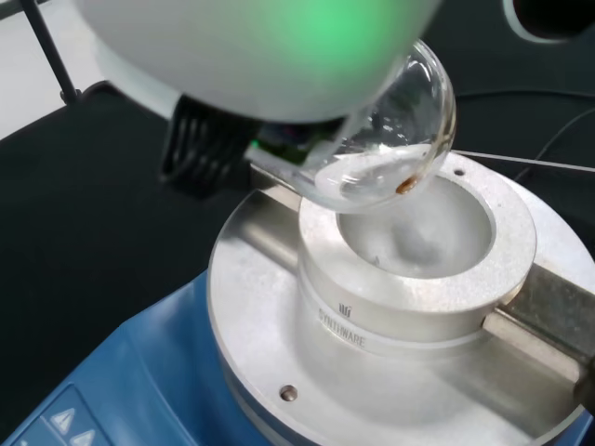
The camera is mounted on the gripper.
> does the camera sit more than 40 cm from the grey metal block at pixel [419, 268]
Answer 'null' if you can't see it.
No
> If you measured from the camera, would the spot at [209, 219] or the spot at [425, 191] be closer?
spot at [425, 191]
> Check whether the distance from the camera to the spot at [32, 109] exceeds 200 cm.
No
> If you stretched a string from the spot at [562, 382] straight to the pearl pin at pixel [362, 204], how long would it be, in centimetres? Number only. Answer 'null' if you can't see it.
null
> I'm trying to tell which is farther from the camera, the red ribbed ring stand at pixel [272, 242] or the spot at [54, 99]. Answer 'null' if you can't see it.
null
